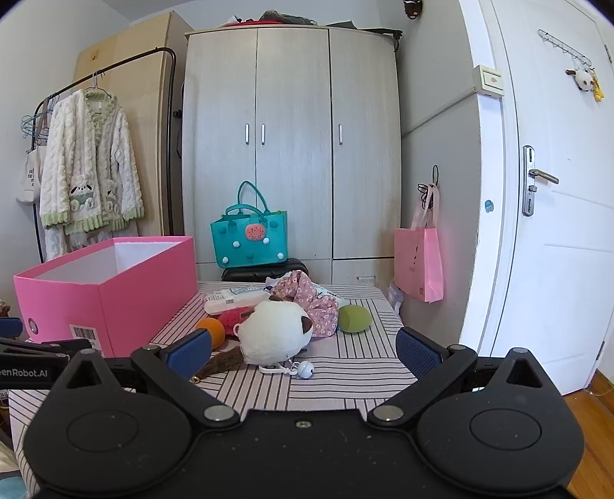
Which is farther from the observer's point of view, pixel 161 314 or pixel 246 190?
pixel 246 190

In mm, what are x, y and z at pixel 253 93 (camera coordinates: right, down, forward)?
(-229, -801, 1134)

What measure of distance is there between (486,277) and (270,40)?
137.0cm

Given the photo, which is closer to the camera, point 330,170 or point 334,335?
point 334,335

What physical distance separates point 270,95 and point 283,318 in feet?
3.933

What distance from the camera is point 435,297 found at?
3.059 ft

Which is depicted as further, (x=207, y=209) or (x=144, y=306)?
(x=207, y=209)

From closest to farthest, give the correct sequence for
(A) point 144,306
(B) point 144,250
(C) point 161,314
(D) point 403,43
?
(A) point 144,306 → (C) point 161,314 → (B) point 144,250 → (D) point 403,43

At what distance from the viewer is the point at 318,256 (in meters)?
1.368

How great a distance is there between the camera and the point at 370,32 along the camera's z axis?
3.535ft

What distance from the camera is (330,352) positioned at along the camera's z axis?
1.131ft

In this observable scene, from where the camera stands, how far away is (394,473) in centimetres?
3.7

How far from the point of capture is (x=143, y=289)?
1.095 feet

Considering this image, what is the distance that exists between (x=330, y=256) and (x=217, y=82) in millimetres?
1013

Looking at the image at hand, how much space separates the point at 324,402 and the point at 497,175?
795 millimetres

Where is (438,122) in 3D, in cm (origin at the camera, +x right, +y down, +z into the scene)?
(51.6, -55.1, 90.5)

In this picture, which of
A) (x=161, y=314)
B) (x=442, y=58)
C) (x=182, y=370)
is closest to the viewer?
(x=182, y=370)

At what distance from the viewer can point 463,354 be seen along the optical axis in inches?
3.17

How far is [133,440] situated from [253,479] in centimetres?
2.5

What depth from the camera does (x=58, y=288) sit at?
0.797 ft

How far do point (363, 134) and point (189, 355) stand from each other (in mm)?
1349

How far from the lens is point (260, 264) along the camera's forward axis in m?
1.170

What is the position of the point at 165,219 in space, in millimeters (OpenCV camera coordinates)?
(-725, -248, 1383)
